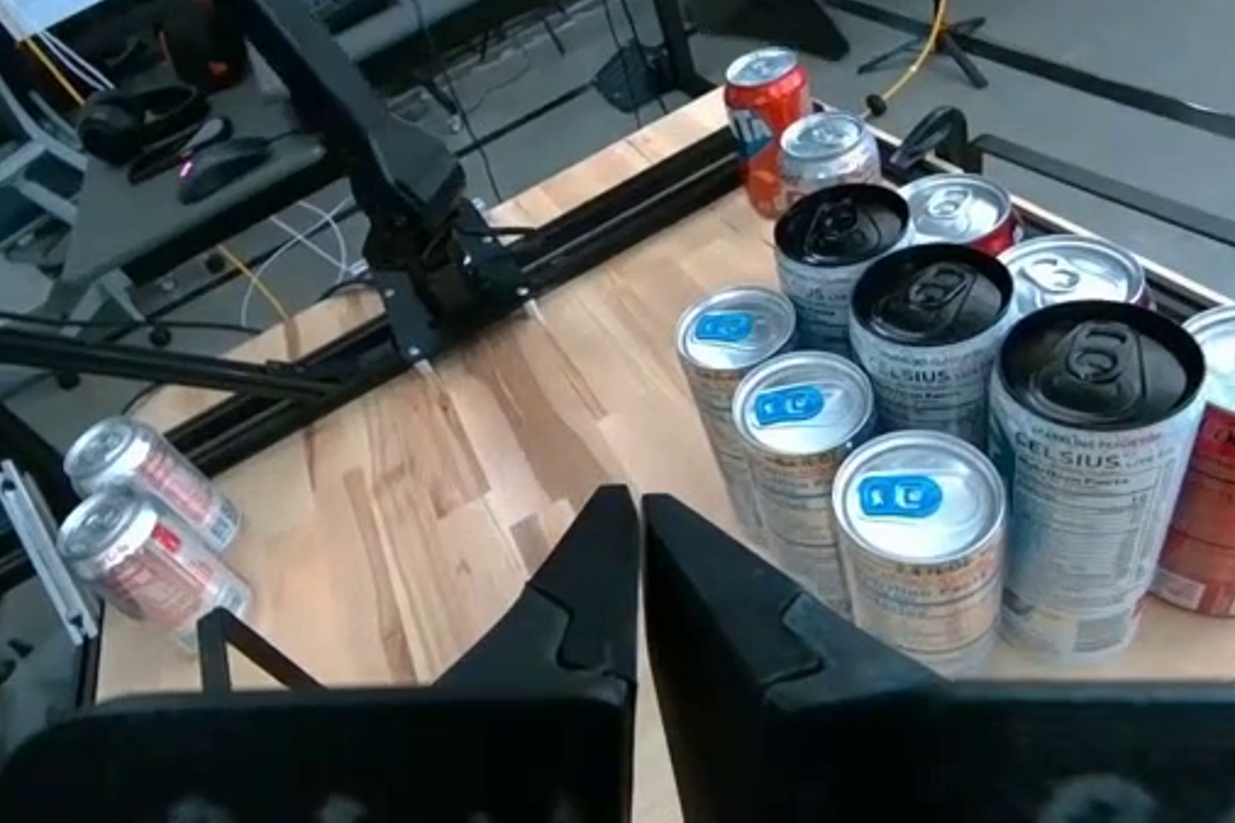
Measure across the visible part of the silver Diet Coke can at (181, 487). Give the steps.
Actual size ~ 12.7 cm
Endpoints: (74, 442), (240, 513)
Size in the image = sqrt((240 - 74)**2 + (513 - 442)**2) = 181 px
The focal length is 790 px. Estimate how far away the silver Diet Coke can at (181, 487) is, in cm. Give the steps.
Depth = focal length * actual size / size in the image = 790 * 12.7 / 181 = 55.4 cm
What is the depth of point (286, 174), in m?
0.98
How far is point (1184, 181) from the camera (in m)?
1.69
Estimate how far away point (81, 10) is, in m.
2.65
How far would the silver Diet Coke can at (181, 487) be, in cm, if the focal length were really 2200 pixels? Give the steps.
Depth = focal length * actual size / size in the image = 2200 * 12.7 / 181 = 154.4 cm
